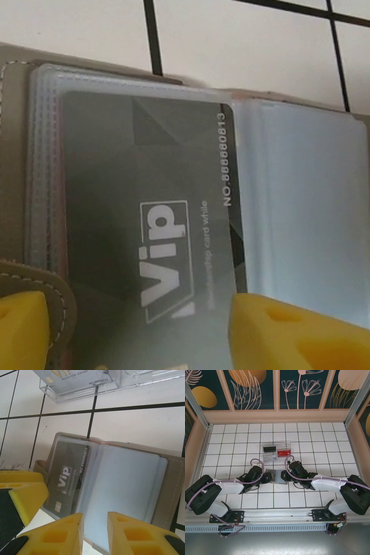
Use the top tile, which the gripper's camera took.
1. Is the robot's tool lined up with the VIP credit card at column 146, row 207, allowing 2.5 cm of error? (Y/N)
Y.
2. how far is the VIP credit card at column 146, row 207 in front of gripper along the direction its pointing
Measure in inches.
Roughly 1.0 in ahead of the tips.
